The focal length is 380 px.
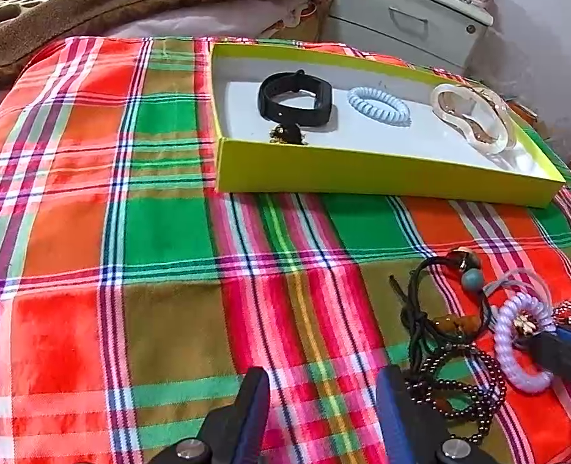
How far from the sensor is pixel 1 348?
11.7 centimetres

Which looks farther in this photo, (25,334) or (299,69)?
(299,69)

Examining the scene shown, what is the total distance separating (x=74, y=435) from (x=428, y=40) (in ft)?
3.29

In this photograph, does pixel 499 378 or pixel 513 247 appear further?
pixel 513 247

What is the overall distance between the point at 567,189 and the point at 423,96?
18.3 centimetres

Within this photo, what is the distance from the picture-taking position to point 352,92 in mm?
304

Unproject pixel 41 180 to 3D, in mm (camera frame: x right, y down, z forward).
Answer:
(-142, -34, 184)

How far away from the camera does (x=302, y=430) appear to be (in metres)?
0.13

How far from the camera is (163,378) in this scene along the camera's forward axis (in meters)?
0.13

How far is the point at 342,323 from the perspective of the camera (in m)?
0.16

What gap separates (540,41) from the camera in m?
1.00

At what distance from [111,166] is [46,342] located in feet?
0.36

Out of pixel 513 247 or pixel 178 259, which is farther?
pixel 513 247

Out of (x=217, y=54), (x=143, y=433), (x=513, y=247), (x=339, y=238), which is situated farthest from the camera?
(x=217, y=54)

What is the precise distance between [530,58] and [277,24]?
37.89 inches

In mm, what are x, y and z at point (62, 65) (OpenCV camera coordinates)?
(-207, -159, 279)

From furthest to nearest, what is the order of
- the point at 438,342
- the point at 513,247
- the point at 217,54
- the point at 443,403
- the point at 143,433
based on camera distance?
the point at 217,54, the point at 513,247, the point at 438,342, the point at 443,403, the point at 143,433

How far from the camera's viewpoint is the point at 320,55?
30.0cm

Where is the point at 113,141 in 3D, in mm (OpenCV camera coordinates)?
(-109, -60, 217)

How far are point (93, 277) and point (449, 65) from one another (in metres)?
0.96

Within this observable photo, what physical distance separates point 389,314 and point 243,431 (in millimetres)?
105

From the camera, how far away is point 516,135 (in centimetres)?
30.6

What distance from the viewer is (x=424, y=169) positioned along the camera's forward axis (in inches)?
8.41
